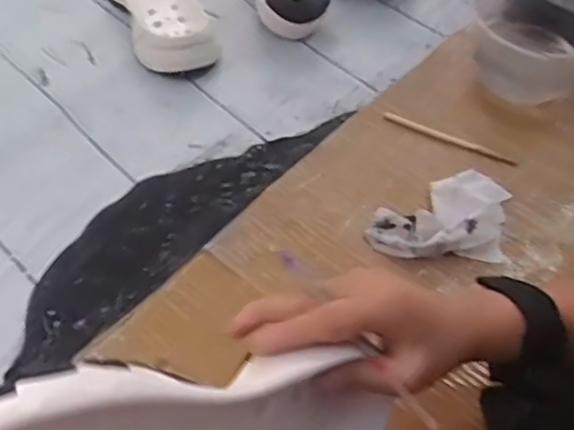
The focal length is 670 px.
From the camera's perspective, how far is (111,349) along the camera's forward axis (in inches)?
18.99

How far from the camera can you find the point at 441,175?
2.015 feet

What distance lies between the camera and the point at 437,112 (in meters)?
0.645

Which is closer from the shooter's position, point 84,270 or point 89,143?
point 84,270

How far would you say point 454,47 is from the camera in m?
0.720

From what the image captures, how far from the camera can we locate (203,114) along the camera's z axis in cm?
67.8

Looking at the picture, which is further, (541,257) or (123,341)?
(541,257)

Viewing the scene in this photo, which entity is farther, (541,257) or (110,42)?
(110,42)

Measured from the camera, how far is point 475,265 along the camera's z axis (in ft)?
1.803

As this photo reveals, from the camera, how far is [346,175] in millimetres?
596

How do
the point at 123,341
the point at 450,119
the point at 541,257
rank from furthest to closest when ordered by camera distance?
1. the point at 450,119
2. the point at 541,257
3. the point at 123,341

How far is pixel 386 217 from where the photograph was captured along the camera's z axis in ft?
1.833

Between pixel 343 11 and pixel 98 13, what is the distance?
282 mm

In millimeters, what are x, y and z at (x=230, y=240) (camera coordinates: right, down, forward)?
(-46, 21, 545)

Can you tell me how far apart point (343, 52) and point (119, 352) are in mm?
430

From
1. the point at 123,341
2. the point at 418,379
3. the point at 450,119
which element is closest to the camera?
the point at 418,379

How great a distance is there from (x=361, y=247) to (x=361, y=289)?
200mm

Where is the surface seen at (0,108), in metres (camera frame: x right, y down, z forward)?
(-0.286, -0.106, 0.670)

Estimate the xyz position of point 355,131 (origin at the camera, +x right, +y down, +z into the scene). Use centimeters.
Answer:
(6.4, -7.8, 62.7)

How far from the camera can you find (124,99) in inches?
26.89

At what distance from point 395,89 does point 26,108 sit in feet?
1.203

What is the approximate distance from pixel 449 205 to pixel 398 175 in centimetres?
5.7

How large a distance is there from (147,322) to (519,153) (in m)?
0.374
